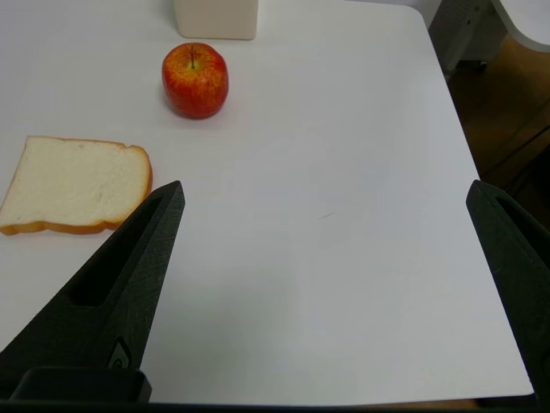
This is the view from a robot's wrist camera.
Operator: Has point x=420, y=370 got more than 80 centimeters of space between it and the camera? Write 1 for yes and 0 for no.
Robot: 0
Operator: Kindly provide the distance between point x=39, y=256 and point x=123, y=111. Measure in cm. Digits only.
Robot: 19.6
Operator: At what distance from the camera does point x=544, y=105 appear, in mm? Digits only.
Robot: 1635
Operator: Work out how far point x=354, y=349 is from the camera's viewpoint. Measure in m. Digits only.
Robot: 0.349
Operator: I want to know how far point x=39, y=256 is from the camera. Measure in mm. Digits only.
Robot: 369
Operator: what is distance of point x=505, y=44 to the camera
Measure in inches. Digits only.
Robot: 70.4
